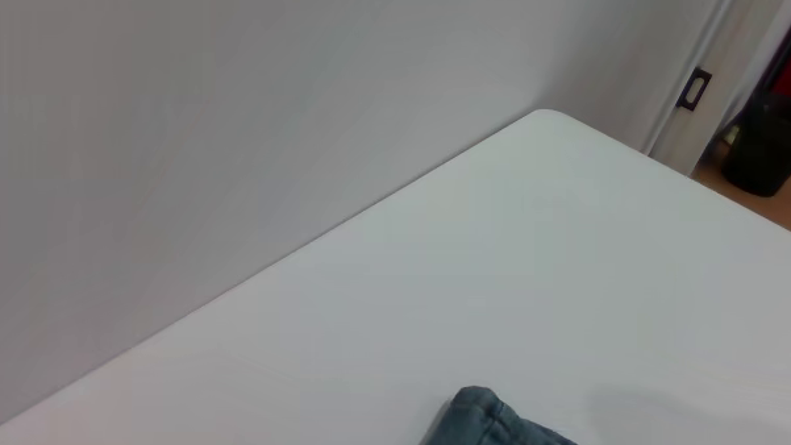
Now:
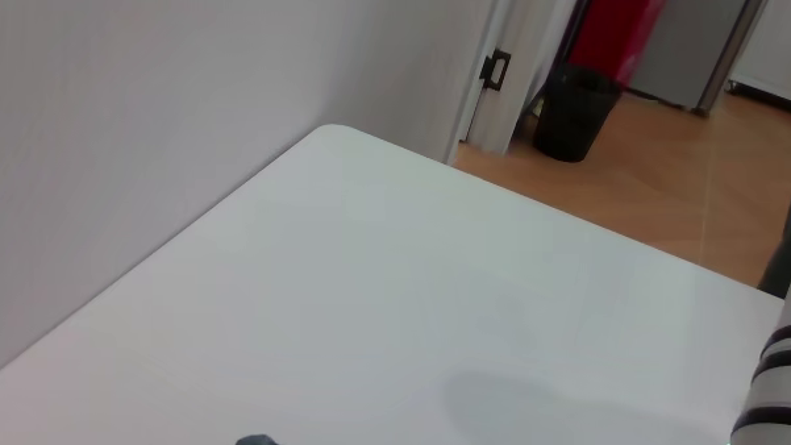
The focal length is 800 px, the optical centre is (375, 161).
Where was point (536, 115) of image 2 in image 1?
[728, 142]
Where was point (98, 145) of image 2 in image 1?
[373, 90]
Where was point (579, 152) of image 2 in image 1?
[771, 186]
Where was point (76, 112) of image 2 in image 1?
[367, 58]
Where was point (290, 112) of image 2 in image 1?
[516, 92]
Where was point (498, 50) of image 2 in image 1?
[698, 69]
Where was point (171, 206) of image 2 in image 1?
[409, 158]
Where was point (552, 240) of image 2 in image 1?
[765, 251]
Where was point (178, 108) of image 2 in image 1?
[435, 70]
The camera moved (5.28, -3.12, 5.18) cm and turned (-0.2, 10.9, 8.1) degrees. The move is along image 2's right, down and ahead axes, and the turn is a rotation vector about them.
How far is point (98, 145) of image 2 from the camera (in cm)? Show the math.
Match in image 1: (373, 90)
Lens distortion: small
With the camera's turn undone = (373, 90) rotated by (0.2, -10.9, -8.1) degrees = (209, 98)
Disparity in x = 209 - 98 = 111 px
Pixels from centre = 209 - 375 = -166 px
Depth = (focal length × move right - pixels from centre × move ahead) / disparity = (800 × 5.28 - (-166) × 5.18) / 111 = (4224 - (-859.88)) / 111 = 5083.88 / 111 = 45.8 cm
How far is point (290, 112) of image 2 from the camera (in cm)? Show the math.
Match in image 1: (516, 92)
Lens distortion: small
With the camera's turn undone = (516, 92) rotated by (0.2, -10.9, -8.1) degrees = (352, 82)
Disparity in x = 352 - 290 = 62 px
Pixels from centre = 352 - 375 = -23 px
Depth = (focal length × move right - pixels from centre × move ahead) / disparity = (800 × 5.28 - (-23) × 5.18) / 62 = (4224 - (-119.14)) / 62 = 4343.14 / 62 = 70.1 cm
